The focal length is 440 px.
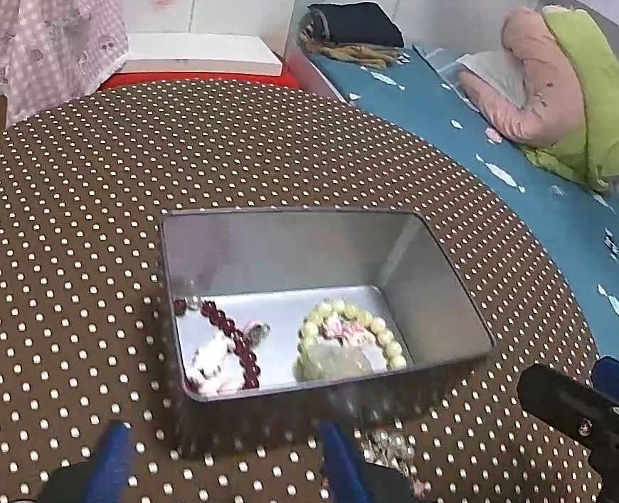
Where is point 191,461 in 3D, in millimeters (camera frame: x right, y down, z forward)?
(-53, 97, 182)

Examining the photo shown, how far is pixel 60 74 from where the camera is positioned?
2.441 ft

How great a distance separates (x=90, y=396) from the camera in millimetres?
188

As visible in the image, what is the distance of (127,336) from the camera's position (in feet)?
0.72

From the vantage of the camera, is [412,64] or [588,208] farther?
[412,64]

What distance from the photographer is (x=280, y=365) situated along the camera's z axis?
23.1 centimetres

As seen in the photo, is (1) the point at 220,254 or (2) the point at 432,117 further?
(2) the point at 432,117

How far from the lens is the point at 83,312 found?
22.1cm

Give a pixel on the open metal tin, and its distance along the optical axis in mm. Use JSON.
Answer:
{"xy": [455, 297], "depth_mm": 220}

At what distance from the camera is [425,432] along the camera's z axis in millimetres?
227

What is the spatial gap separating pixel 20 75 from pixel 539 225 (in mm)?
1231

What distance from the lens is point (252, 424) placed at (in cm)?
16.5

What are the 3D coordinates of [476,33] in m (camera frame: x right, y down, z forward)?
(0.795, -1.012, 1.749)

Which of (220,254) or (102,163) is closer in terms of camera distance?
(220,254)

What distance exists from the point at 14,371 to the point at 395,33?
1.58m

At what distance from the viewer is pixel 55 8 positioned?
0.72 meters

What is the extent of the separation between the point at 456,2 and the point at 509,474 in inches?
76.48

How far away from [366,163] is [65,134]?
27.4 centimetres

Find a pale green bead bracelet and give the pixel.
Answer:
(352, 331)

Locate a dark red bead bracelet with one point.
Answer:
(231, 335)

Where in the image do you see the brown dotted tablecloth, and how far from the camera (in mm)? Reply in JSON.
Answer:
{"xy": [0, 297], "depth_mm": 211}
